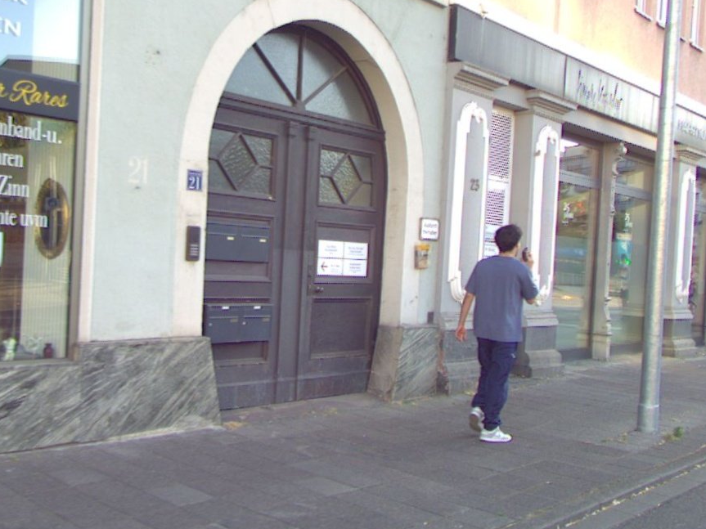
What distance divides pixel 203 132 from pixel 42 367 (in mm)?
2122

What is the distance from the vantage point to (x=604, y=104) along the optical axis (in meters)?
11.3

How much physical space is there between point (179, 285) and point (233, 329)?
2.69 feet

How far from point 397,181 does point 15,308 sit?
3957mm

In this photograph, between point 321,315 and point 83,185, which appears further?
point 321,315

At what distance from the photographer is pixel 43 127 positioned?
15.8 feet

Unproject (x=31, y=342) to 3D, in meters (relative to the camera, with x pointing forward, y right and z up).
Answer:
(5.09, -2.11, -0.49)

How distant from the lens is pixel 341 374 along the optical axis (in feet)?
25.6

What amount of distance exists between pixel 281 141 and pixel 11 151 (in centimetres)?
277

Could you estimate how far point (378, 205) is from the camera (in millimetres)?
8154

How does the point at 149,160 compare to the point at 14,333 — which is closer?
the point at 149,160

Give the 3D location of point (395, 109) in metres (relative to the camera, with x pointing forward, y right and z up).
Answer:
(8.08, 0.38, 1.43)

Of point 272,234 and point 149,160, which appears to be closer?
point 149,160

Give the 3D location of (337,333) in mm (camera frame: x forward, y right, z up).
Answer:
(7792, -165, -627)

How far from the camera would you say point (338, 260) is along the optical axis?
7.80m

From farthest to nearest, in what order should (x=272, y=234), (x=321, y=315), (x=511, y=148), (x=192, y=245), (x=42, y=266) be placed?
(x=511, y=148) → (x=321, y=315) → (x=272, y=234) → (x=192, y=245) → (x=42, y=266)

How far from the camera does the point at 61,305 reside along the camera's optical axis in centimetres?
537

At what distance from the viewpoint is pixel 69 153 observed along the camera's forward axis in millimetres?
5354

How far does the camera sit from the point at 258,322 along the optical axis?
681cm

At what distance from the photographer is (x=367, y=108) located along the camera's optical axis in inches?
332

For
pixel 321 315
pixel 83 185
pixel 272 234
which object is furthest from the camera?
pixel 321 315

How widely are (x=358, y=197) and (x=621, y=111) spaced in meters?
4.79

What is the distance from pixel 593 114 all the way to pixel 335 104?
13.4ft
